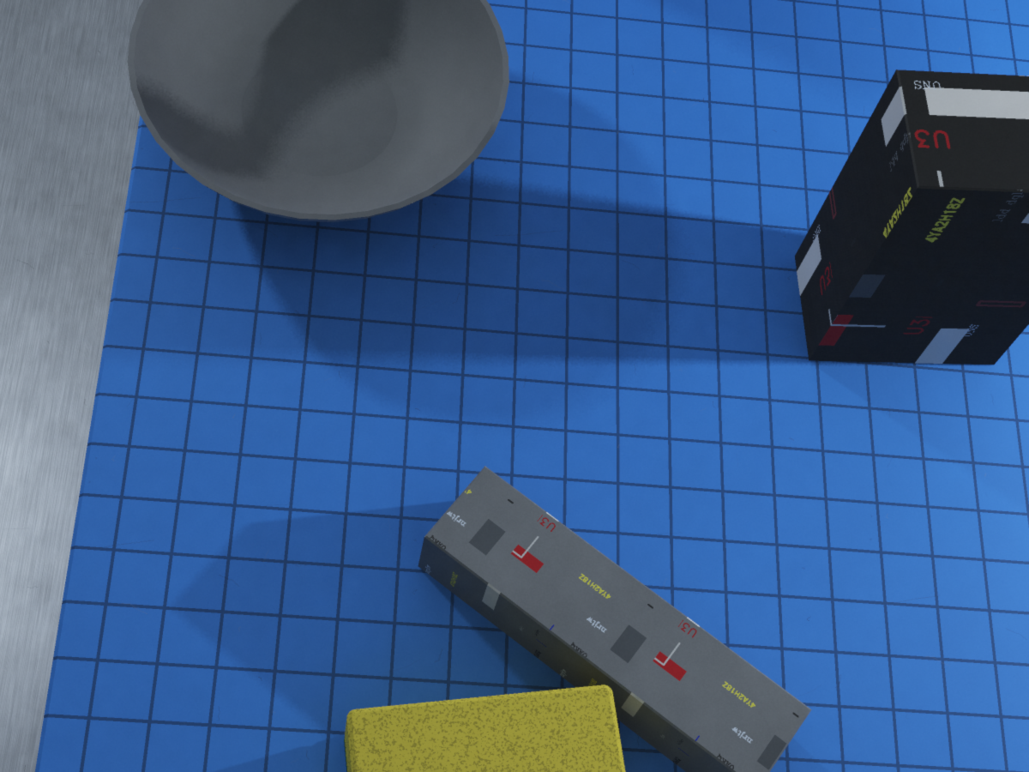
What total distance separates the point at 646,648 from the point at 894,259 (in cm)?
20.3

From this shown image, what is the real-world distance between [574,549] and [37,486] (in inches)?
39.13

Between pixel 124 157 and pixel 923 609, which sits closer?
pixel 923 609

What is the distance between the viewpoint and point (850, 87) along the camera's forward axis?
87.9cm

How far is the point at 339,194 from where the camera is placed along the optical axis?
2.624 ft

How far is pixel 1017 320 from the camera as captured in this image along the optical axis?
2.523ft

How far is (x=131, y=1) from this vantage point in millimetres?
1833

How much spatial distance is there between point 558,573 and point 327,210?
0.711 feet

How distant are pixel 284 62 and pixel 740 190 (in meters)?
0.245

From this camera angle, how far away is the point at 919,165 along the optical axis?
66.6 cm

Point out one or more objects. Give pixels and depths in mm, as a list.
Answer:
- bowl (320,98): 827 mm

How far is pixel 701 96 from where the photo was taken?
0.864 m

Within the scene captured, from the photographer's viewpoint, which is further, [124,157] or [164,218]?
[124,157]

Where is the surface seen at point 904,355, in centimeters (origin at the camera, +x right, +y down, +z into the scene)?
(19.2, -1.5, 79.7)

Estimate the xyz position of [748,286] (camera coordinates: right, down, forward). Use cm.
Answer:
(11.8, -5.0, 81.4)

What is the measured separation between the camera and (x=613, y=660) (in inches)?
26.69

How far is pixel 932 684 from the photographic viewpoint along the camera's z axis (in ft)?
2.401

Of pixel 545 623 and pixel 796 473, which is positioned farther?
pixel 796 473
